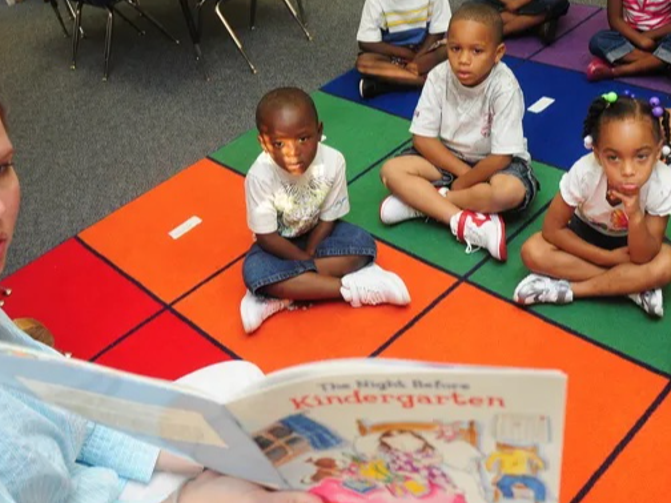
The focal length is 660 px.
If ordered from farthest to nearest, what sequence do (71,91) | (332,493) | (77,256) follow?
(71,91)
(77,256)
(332,493)

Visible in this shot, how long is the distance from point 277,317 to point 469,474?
4.79 ft

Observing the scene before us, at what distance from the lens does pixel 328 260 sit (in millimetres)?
2130

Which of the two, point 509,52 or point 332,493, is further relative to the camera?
point 509,52

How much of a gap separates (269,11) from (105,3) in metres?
1.09

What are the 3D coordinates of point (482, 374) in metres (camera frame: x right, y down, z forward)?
(0.12, 0.10, 0.55)

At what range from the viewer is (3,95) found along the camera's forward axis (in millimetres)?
4017

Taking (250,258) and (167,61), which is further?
(167,61)

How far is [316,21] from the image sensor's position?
13.5 ft

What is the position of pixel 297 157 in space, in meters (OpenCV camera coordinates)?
(-0.11, -0.28, 1.93)

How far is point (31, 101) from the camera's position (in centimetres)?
389

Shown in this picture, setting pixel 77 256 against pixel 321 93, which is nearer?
pixel 77 256

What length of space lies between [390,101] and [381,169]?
793 millimetres

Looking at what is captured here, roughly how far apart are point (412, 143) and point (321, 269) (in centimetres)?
90

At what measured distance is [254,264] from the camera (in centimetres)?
214

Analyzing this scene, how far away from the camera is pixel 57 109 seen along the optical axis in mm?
3753

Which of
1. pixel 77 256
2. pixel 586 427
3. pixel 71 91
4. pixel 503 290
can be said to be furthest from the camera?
pixel 71 91

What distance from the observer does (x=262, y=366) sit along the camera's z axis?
1.97 meters

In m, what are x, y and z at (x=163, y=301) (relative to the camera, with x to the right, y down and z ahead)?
(-0.59, 0.17, 2.27)

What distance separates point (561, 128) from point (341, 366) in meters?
2.39

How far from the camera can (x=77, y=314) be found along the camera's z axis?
229 centimetres

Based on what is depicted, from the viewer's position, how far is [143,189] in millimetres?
2899

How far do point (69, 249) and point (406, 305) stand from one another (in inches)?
54.7
